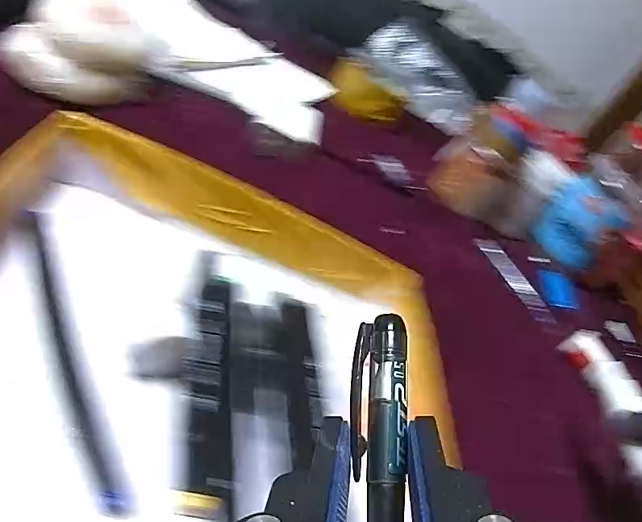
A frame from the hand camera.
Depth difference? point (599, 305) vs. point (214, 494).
approximately 45.5 cm
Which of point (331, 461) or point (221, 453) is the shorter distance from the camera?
point (331, 461)
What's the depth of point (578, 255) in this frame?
approximately 57.5 cm
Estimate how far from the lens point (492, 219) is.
approximately 57.8 cm
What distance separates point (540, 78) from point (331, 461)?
approximately 200.3 cm
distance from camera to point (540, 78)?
approximately 173.8 cm
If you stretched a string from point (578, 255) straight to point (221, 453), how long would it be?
approximately 54.4 cm
